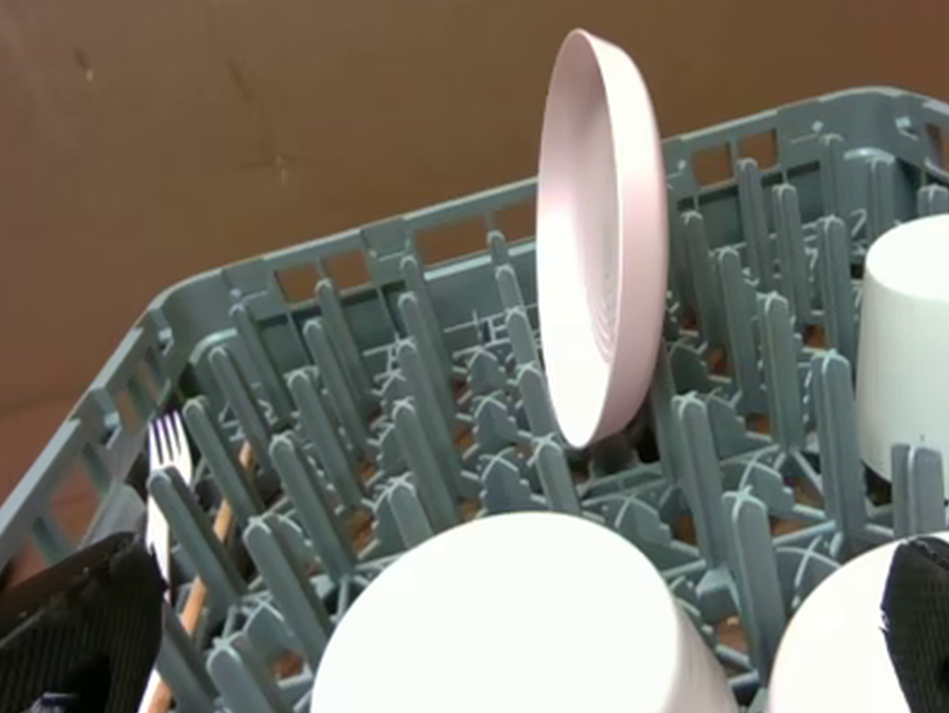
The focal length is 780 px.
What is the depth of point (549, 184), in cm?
42.1
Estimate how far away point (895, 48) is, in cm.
58.2
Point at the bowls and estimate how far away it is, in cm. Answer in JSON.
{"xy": [530, 654], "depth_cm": 18.1}
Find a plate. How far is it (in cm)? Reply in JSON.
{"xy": [599, 237], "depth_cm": 38.8}
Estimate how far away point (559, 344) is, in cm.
39.5
